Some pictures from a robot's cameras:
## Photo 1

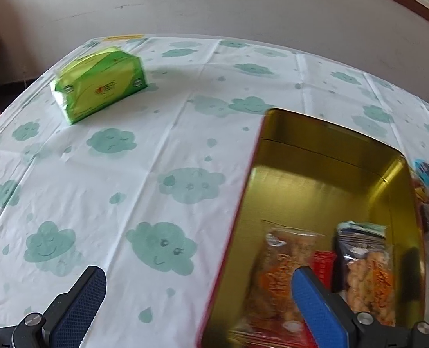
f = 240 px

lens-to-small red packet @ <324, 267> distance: 6.8 inches
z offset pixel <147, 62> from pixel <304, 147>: 5.9 inches
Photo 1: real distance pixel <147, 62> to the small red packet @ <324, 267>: 17.1 inches
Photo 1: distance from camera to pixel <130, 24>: 43.0 inches
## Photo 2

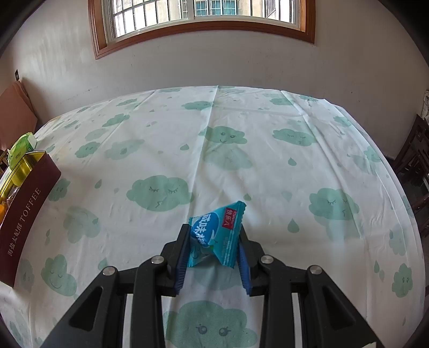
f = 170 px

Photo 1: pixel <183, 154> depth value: 10.4 inches
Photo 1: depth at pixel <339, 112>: 13.1 inches
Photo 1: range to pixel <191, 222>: 8.4 inches
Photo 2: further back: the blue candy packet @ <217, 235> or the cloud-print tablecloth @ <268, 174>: the cloud-print tablecloth
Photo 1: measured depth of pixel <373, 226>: 7.7 inches
